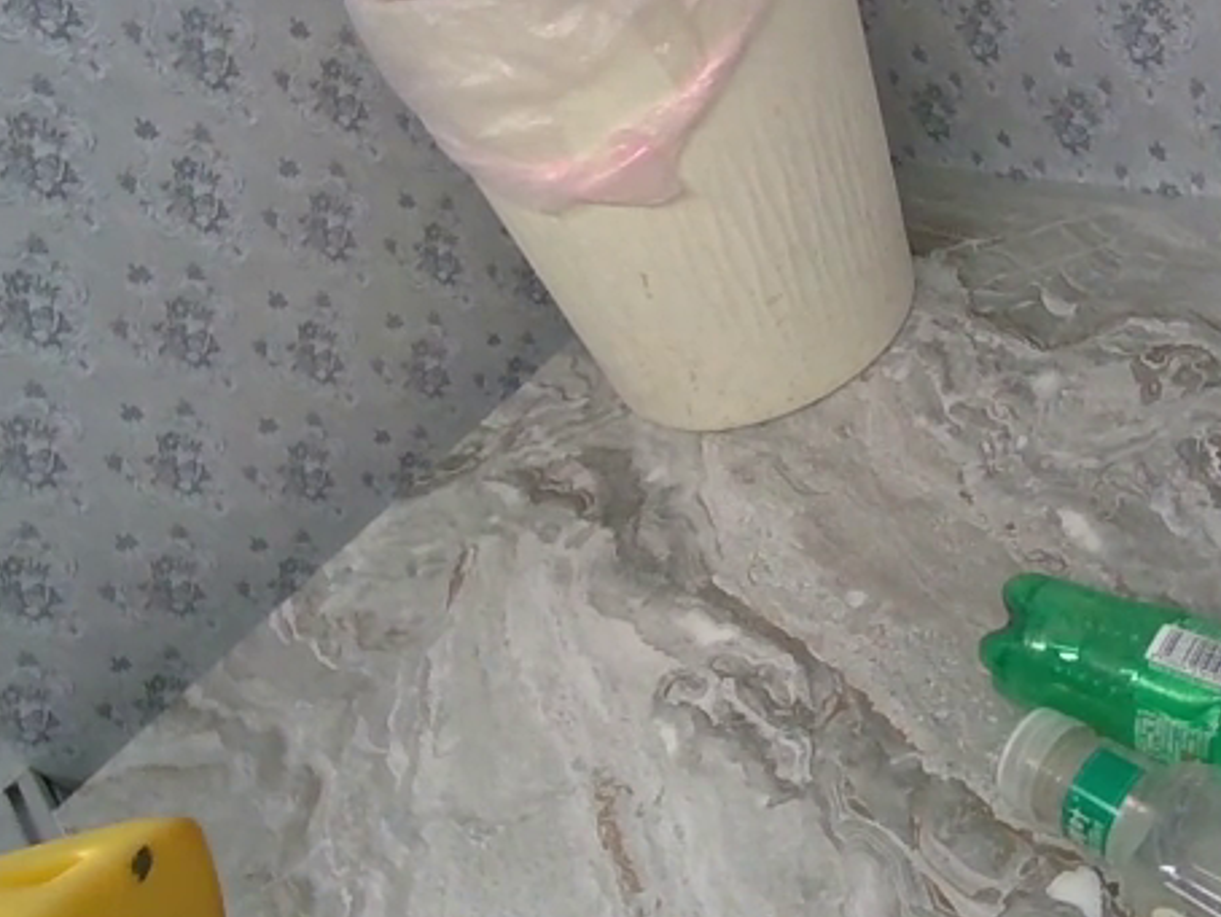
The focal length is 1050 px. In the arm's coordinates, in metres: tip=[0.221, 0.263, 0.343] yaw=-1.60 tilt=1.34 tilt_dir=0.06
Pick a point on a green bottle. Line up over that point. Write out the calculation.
Green bottle: at (1176, 692)
Going straight down, the gripper lands: below the picture
Gap right in the picture ~ 0.074 m
Gap up in the picture ~ 0.186 m
Picture right, in the arm's axes = (cos(yaw), sin(yaw)) = (cos(-1.60), sin(-1.60)) = (-0.029, -1.000)
Picture up, in the arm's axes = (-sin(yaw), cos(yaw)) = (1.000, -0.029)
Move = gap right * picture right + gap up * picture up = 0.074 * (-0.029, -1.000) + 0.186 * (1.000, -0.029) = (0.184, -0.079) m
Target = tip + move = (0.221, 0.263) + (0.184, -0.079) = (0.405, 0.184) m
Distance to move = sqrt(0.184**2 + (-0.079)**2) = 0.200 m
Lined up to begin with (within 0.02 m)? 0.200 >= 0.02, so no
